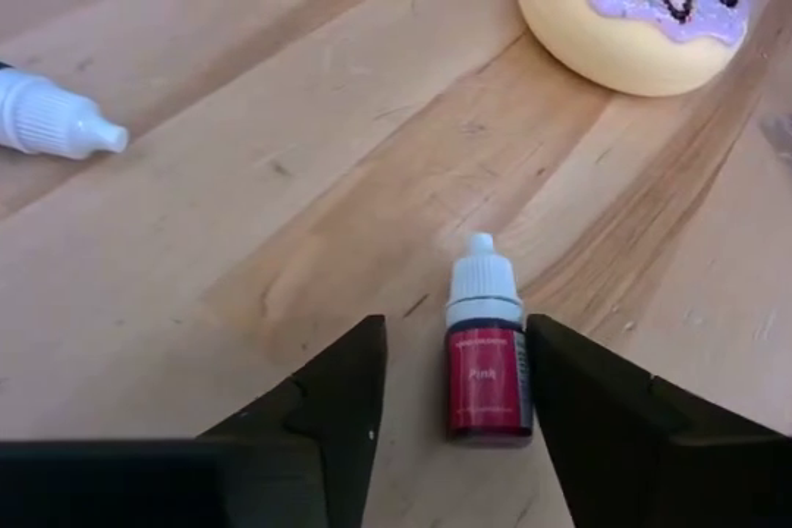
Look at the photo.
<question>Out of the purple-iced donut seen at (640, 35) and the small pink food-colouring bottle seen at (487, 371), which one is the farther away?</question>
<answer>the purple-iced donut</answer>
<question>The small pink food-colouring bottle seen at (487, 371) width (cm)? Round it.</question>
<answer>2cm</answer>
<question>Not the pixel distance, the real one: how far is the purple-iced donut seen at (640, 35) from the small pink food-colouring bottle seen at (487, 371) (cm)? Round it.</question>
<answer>12cm</answer>
